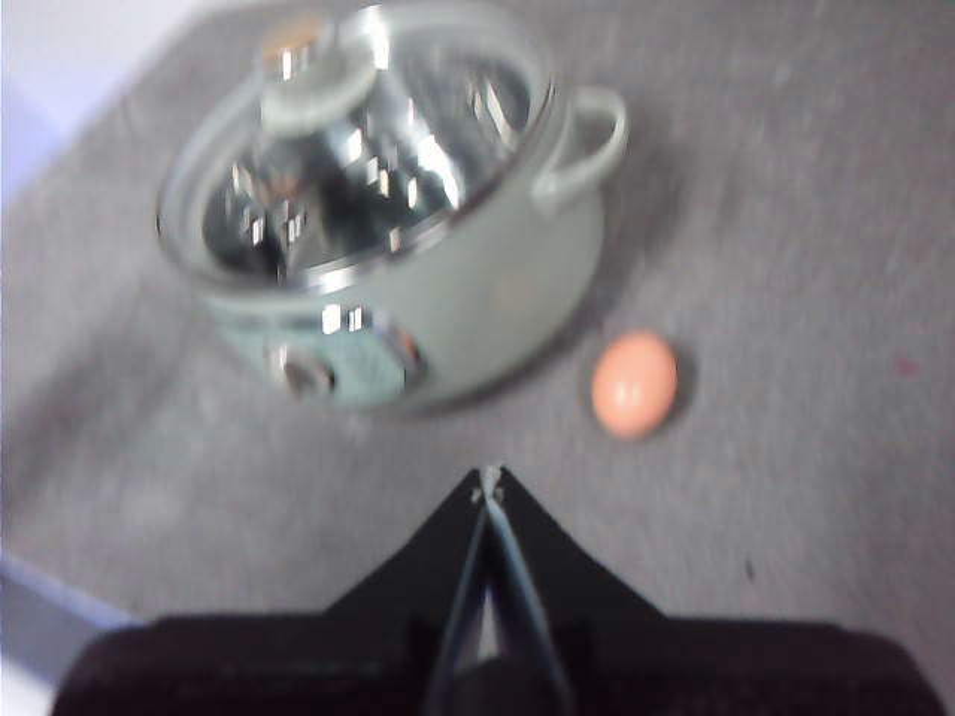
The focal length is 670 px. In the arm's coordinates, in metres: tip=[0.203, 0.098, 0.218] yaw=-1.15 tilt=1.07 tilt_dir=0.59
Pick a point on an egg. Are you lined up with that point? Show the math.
Egg: at (634, 373)
Going straight down, the gripper lands at: (622, 711)
Error right in the picture ≈ 0.028 m
Error up in the picture ≈ 0.144 m
Picture right, in the arm's axes = (cos(yaw), sin(yaw)) = (cos(-1.15), sin(-1.15)) = (0.408, -0.913)
Picture up, in the arm's axes = (-sin(yaw), cos(yaw)) = (0.913, 0.408)
Move = error right × picture right + error up × picture up = 0.028 × (0.408, -0.913) + 0.144 × (0.913, 0.408) = (0.143, 0.033) m
Goal = tip + move = (0.203, 0.098) + (0.143, 0.033) = (0.346, 0.131) m
Distance to move = √(0.143² + 0.033²) = 0.147 m
Lined up (within 0.02 m)? 0.147 ≥ 0.02, so no
